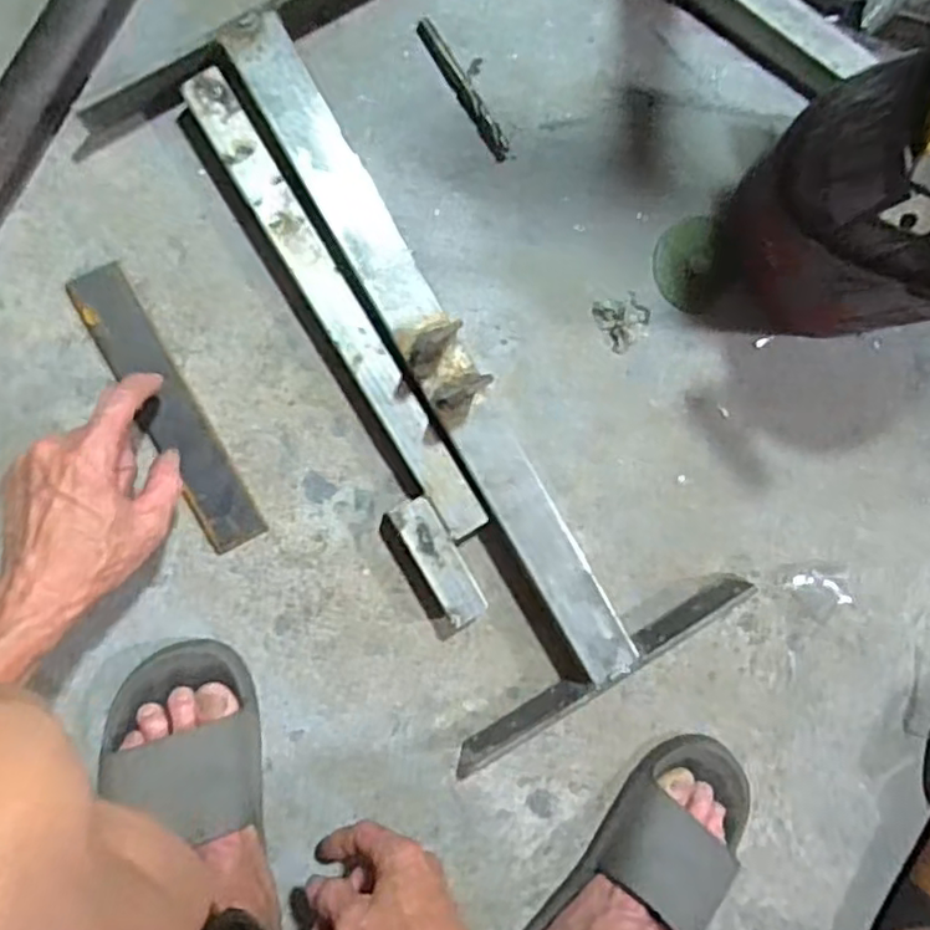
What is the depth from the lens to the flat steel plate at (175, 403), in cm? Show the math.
Opposite edges: (85, 272), (243, 544)
True size across the line of sight ~ 21.9 cm
Size in pixels = sqrt((243 - 85)**2 + (544 - 272)**2) = 315 px
Focal length ~ 780 px
Distance = focal length * true size / size in pixels = 780 * 21.9 / 315 = 54.2 cm
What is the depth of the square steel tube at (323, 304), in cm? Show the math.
Opposite edges: (194, 77), (473, 532)
True size across the line of sight ~ 36.8 cm
Size in pixels = sqrt((473 - 194)**2 + (532 - 77)**2) = 534 px
Distance = focal length * true size / size in pixels = 780 * 36.8 / 534 = 53.8 cm
